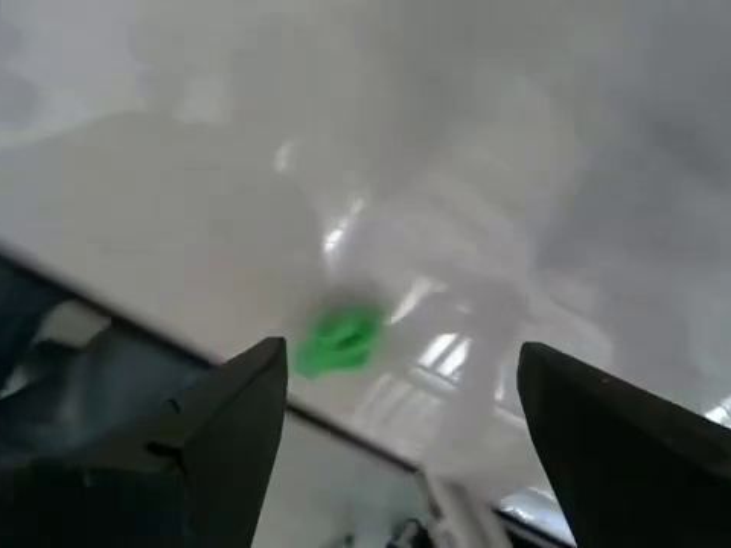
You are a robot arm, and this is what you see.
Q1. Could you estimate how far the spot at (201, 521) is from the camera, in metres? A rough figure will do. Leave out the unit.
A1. 0.06

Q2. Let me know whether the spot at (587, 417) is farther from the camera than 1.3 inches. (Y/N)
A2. Y

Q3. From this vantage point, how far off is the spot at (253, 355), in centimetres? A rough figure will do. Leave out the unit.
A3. 9

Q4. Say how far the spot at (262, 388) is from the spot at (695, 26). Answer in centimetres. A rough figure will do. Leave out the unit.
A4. 10

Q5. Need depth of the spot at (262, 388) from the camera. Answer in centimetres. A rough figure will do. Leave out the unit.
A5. 9

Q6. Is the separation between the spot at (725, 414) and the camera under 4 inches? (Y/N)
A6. N

